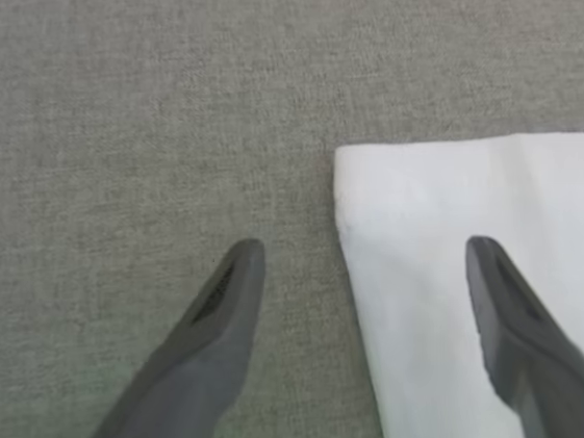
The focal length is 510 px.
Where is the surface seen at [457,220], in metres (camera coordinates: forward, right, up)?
(0.119, 0.039, 0.000)

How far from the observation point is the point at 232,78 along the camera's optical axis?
12.8cm

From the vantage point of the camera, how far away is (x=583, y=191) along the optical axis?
0.121 metres

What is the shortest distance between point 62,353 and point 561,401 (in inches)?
3.75

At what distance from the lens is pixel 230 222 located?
0.387 feet

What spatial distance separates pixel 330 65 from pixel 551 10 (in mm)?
67

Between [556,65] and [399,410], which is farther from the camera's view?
[556,65]

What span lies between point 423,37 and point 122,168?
8.3 cm

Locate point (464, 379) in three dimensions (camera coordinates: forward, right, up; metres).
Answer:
(0.110, 0.038, -0.036)

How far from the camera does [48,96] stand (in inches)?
4.95

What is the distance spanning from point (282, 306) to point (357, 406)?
27mm

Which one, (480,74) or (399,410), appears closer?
(399,410)

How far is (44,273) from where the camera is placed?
0.115 m

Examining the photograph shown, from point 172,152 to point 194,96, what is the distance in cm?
1.5

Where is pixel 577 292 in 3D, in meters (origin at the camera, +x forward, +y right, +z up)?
(0.116, 0.068, -0.018)

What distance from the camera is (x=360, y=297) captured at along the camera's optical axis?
11.5cm

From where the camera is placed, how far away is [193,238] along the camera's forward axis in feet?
0.384

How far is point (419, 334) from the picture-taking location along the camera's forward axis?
0.370 feet

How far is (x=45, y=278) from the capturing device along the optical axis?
0.115 metres
